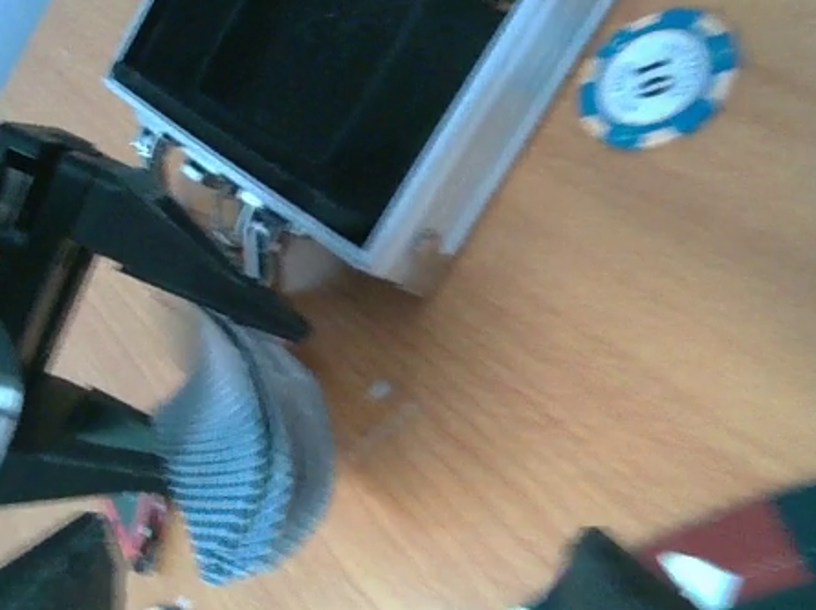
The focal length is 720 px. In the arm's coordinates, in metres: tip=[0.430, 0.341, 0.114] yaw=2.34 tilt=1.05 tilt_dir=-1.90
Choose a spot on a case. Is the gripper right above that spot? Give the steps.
Case: at (393, 74)
Spot straight below the gripper: (613, 572)
Error right in the picture ≈ -0.043 m
Error up in the picture ≈ 0.154 m
Picture right, in the arm's axes = (cos(yaw), sin(yaw)) = (cos(2.34), sin(2.34)) = (-0.696, 0.718)
Picture up, in the arm's axes = (-sin(yaw), cos(yaw)) = (-0.718, -0.696)
Move = error right × picture right + error up × picture up = -0.043 × (-0.696, 0.718) + 0.154 × (-0.718, -0.696) = (-0.081, -0.138) m
Target = tip + move = (0.430, 0.341) + (-0.081, -0.138) = (0.349, 0.203) m
Distance to move = √((-0.081)² + (-0.138)²) = 0.160 m
Lined up (within 0.02 m)? 0.160 ≥ 0.02, so no
